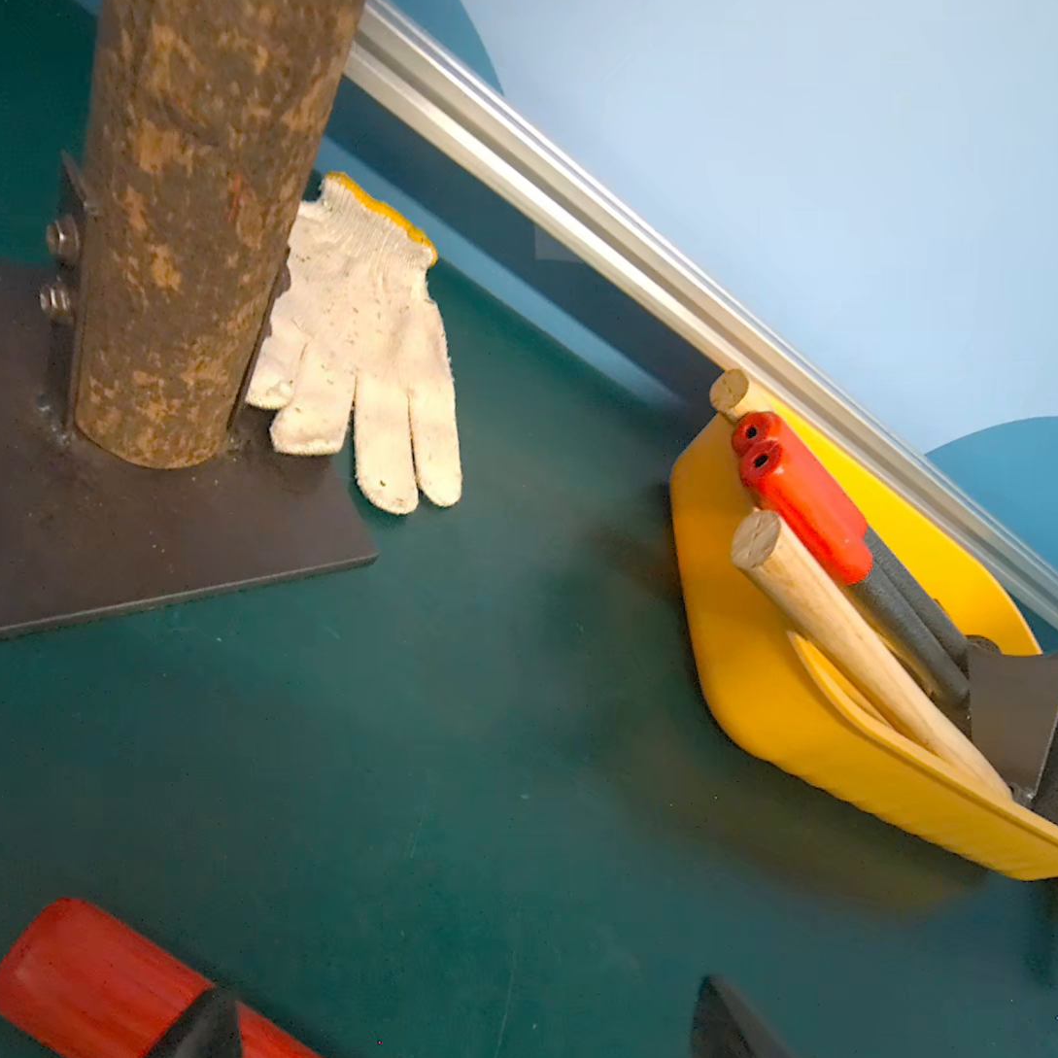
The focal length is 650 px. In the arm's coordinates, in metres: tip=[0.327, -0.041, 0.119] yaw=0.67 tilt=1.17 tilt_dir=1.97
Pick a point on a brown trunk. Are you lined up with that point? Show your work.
Brown trunk: pixel (220, 68)
Spot straight below the gripper: (247, 1049)
Gap right in the picture: about -0.074 m
Gap up in the picture: about 0.157 m
Picture right, in the arm's axes = (cos(yaw), sin(yaw)) = (cos(0.67), sin(0.67)) = (0.784, 0.621)
Picture up, in the arm's axes = (-sin(yaw), cos(yaw)) = (-0.621, 0.784)
Move = gap right * picture right + gap up * picture up = -0.074 * (0.784, 0.621) + 0.157 * (-0.621, 0.784) = (-0.156, 0.077) m
New position = tip + move = (0.327, -0.041) + (-0.156, 0.077) = (0.171, 0.036) m
Distance to move = sqrt((-0.156)^2 + 0.077^2) = 0.174 m
Lined up (within 0.02 m)? 0.174 >= 0.02, so no
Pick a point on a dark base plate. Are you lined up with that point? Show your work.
Dark base plate: pixel (71, 533)
Spot straight below the gripper: (247, 1049)
Gap right in the picture: about -0.081 m
Gap up in the picture: about 0.125 m
Picture right, in the arm's axes = (cos(yaw), sin(yaw)) = (cos(0.67), sin(0.67)) = (0.784, 0.621)
Picture up, in the arm's axes = (-sin(yaw), cos(yaw)) = (-0.621, 0.784)
Move = gap right * picture right + gap up * picture up = -0.081 * (0.784, 0.621) + 0.125 * (-0.621, 0.784) = (-0.141, 0.048) m
New position = tip + move = (0.327, -0.041) + (-0.141, 0.048) = (0.186, 0.007) m
Distance to move = sqrt((-0.141)^2 + 0.048^2) = 0.149 m
Lined up (within 0.02 m)? 0.149 >= 0.02, so no
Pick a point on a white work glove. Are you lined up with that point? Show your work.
White work glove: pixel (356, 356)
Spot straight below the gripper: (247, 1049)
Gap right in the picture: about -0.001 m
Gap up in the picture: about 0.268 m
Picture right, in the arm's axes = (cos(yaw), sin(yaw)) = (cos(0.67), sin(0.67)) = (0.784, 0.621)
Picture up, in the arm's axes = (-sin(yaw), cos(yaw)) = (-0.621, 0.784)
Move = gap right * picture right + gap up * picture up = -0.001 * (0.784, 0.621) + 0.268 * (-0.621, 0.784) = (-0.167, 0.209) m
New position = tip + move = (0.327, -0.041) + (-0.167, 0.209) = (0.160, 0.168) m
Distance to move = sqrt((-0.167)^2 + 0.209^2) = 0.268 m
Lined up (within 0.02 m)? 0.268 >= 0.02, so no
